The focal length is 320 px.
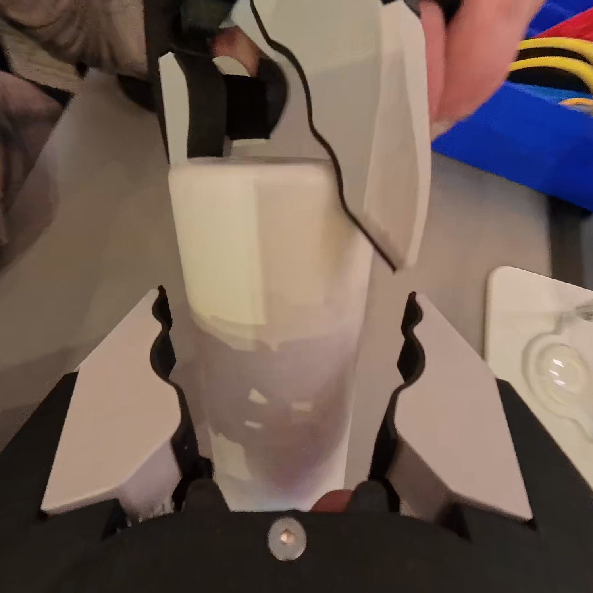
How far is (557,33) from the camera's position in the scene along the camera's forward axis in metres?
0.422

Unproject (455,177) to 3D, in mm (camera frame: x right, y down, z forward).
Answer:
(194, -144, 413)

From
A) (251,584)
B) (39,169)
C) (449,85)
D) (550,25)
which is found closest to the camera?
(251,584)

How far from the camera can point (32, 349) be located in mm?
260

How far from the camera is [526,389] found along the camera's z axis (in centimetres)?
33.0

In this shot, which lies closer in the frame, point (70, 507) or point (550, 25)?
point (70, 507)

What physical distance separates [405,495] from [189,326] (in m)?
0.256

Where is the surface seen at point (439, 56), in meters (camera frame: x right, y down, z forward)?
(0.038, -0.064, 0.092)

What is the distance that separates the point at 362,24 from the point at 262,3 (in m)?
0.032

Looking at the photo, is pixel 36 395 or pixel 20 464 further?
pixel 36 395

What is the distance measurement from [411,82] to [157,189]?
31.8cm

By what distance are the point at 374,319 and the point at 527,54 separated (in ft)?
0.968

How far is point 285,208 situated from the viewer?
8.5cm

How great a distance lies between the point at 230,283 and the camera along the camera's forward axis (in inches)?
3.74

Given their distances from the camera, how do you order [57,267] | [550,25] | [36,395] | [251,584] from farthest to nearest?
[550,25]
[57,267]
[36,395]
[251,584]

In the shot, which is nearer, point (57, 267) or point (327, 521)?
point (327, 521)

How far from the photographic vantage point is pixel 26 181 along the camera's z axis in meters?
0.310

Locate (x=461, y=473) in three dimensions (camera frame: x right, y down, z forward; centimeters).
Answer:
(3.2, 3.5, 6.2)

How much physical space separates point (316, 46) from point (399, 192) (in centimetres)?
3.9

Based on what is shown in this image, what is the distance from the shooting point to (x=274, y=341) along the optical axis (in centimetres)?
10.1

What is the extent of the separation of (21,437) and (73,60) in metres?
0.402

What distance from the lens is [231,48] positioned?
135mm

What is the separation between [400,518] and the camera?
0.165ft
